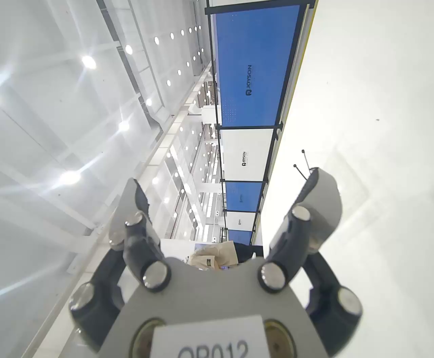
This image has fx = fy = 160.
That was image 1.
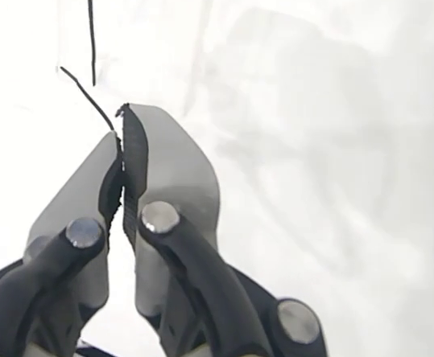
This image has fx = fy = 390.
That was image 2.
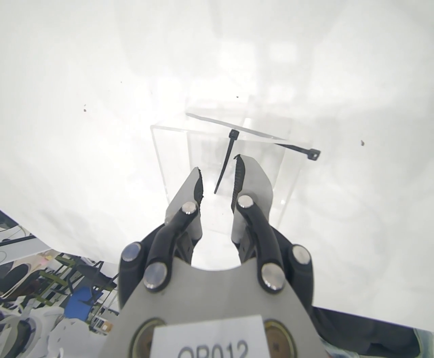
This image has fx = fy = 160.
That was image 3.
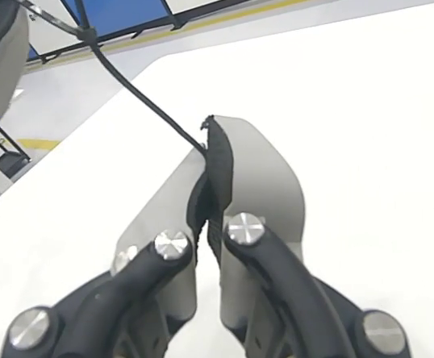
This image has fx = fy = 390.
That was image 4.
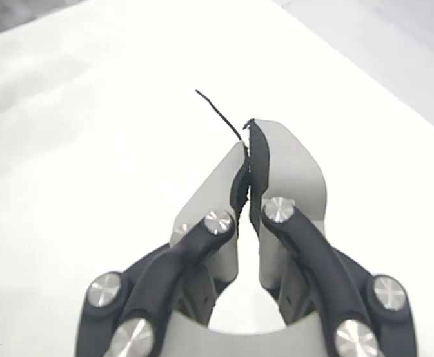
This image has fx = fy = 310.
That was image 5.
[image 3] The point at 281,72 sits 0.1 m from the camera.
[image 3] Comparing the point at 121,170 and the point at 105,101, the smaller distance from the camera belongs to the point at 105,101.
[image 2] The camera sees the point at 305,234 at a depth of 0.2 m.
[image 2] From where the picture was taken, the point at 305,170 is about 0.2 m away.
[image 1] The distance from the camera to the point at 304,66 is 0.3 m.
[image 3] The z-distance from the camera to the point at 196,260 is 0.3 m.
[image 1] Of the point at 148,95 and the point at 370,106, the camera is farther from the point at 148,95.
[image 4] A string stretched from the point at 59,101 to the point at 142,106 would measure 2.7 m.
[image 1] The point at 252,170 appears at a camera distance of 3.2 m.
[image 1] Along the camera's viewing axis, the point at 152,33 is 5.4 m out.
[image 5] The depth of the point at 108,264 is 0.4 m.
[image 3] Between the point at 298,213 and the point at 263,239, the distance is 0.1 m.
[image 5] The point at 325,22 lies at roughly 1.3 m from the camera.
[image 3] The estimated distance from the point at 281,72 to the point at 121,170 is 0.2 m.
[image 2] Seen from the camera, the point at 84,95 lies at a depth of 0.2 m.
